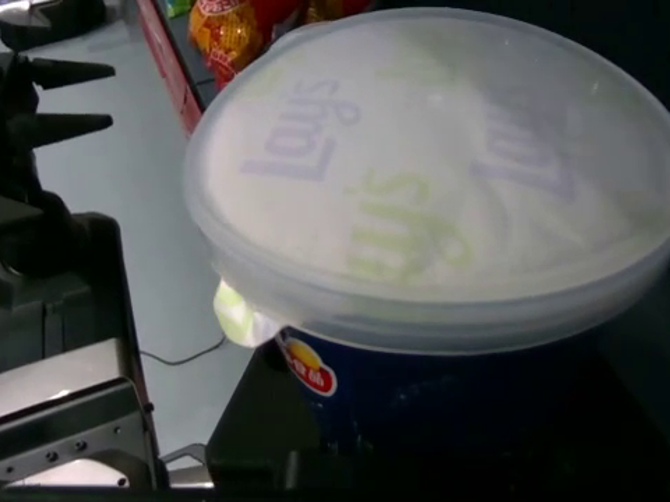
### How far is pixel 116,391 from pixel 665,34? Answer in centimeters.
59.4 centimeters.

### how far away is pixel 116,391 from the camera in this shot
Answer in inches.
19.6 inches.

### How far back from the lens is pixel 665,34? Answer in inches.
12.9 inches.

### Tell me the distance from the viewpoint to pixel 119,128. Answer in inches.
82.7 inches.

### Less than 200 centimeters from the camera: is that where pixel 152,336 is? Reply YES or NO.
YES.

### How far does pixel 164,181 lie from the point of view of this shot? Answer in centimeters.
184.8 centimeters.

